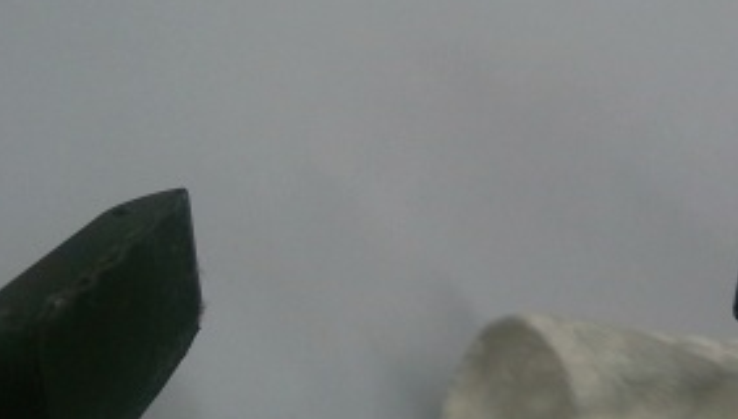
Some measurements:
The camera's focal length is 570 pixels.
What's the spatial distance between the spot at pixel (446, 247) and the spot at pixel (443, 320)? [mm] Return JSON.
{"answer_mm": 22}
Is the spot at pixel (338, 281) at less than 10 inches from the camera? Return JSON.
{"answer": true}
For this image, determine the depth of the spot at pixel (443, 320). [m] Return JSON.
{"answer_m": 0.157}
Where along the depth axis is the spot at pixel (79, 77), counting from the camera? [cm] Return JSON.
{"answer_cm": 20.8}
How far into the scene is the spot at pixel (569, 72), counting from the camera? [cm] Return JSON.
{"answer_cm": 19.8}
